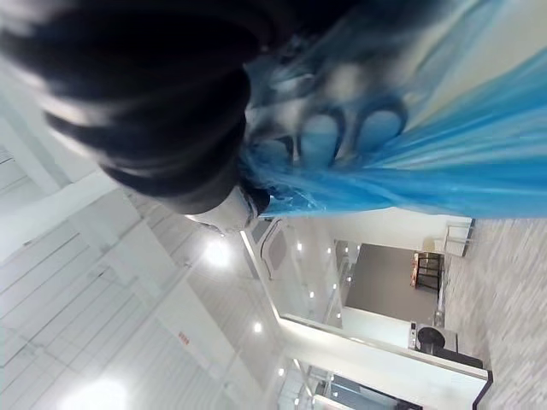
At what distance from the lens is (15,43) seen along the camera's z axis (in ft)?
0.115

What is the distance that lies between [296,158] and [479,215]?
61mm

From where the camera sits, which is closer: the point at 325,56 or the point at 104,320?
the point at 325,56

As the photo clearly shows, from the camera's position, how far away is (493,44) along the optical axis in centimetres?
5.7

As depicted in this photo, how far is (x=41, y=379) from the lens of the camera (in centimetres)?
167.1

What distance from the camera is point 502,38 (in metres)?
0.056

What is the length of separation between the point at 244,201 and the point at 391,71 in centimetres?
6.1

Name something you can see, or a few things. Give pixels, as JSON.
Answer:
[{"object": "blue film", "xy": [444, 162]}]

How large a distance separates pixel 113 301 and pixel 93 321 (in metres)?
0.182

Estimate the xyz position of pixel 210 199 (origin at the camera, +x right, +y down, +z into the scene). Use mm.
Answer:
(-17, -4, 80)

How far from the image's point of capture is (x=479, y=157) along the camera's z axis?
0.067 m

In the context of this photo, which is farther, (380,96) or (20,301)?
(20,301)

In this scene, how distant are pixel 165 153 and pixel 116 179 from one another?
19 mm

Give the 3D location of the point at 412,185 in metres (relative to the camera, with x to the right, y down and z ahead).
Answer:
(0.046, -0.009, 0.083)

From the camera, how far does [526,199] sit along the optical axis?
6.6 cm

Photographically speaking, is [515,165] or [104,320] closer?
[515,165]

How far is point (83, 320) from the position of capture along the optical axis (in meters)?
1.877

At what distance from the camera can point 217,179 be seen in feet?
0.238
